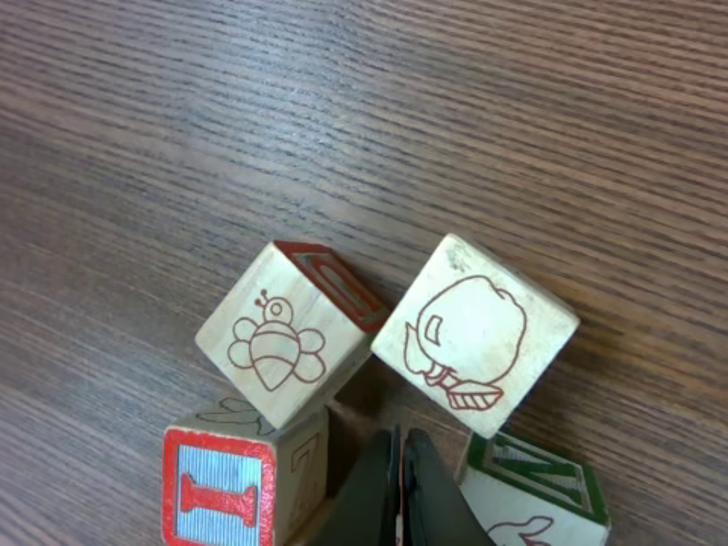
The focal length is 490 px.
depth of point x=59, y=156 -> Roughly 16.4 cm.
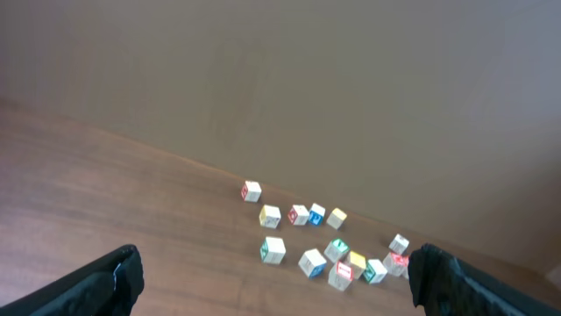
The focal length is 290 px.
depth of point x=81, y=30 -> Roughly 51.2 cm.
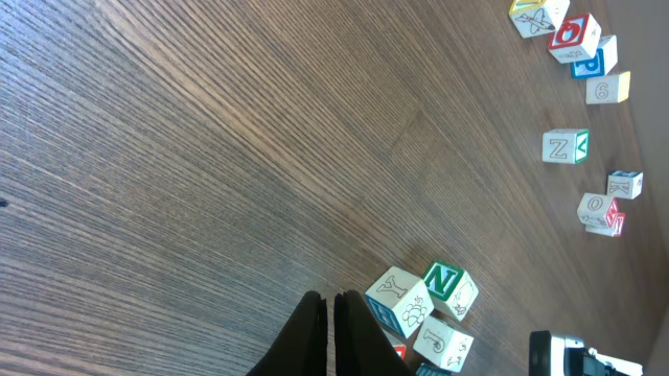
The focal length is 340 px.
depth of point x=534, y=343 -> Roughly 27.2 cm.
